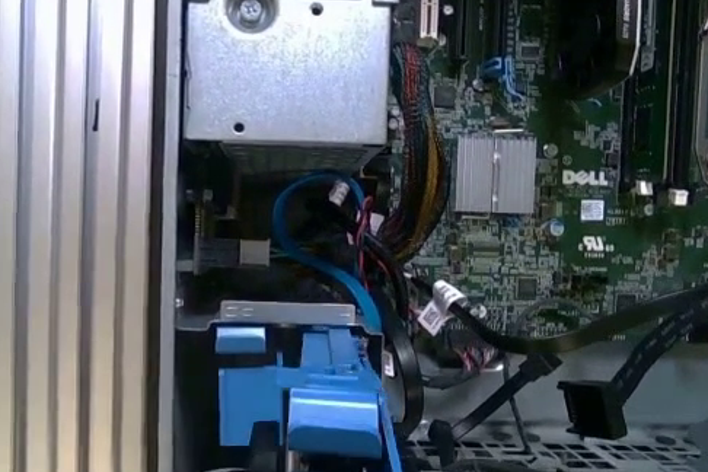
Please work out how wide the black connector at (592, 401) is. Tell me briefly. A grasp on the black connector at (592, 401) requires a jaw opening of about 0.013 m.
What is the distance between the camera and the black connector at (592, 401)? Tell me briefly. The black connector at (592, 401) has a depth from the camera of 0.145 m.
